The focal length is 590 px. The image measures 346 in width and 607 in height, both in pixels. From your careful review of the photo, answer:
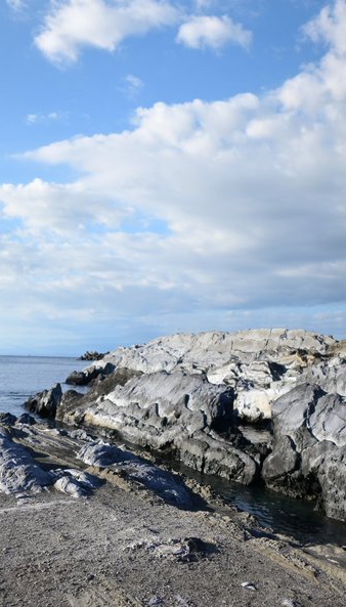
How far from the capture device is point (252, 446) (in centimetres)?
2771

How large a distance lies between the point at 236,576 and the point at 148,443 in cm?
2290

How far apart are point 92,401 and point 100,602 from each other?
37.0 metres

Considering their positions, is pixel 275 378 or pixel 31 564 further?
pixel 275 378

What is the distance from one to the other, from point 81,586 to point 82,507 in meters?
5.16

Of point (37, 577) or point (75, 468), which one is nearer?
point (37, 577)

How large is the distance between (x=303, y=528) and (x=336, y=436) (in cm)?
510

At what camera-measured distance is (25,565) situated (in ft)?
36.1

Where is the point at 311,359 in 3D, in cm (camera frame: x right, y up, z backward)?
(795, -346, -3374)

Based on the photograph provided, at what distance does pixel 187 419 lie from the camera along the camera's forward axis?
32414 millimetres

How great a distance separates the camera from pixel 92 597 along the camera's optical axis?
9.63m

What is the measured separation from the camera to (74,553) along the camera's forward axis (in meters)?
11.8

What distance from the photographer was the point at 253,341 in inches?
1970

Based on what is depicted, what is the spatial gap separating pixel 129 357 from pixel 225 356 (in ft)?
40.7

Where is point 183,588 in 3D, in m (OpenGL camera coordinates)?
(0.21, -5.35, -10.30)

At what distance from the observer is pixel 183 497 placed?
60.1 ft

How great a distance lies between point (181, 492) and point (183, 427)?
1334 cm

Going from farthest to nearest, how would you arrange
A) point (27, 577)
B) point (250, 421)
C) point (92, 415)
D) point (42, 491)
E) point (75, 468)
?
point (92, 415)
point (250, 421)
point (75, 468)
point (42, 491)
point (27, 577)

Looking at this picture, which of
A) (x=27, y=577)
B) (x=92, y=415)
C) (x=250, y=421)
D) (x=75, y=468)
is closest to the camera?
(x=27, y=577)

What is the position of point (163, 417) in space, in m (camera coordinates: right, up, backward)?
(-0.60, -7.06, -34.78)

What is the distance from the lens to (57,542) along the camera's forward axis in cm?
1252

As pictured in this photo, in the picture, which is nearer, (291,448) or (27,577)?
(27,577)

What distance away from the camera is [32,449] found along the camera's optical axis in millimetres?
23285
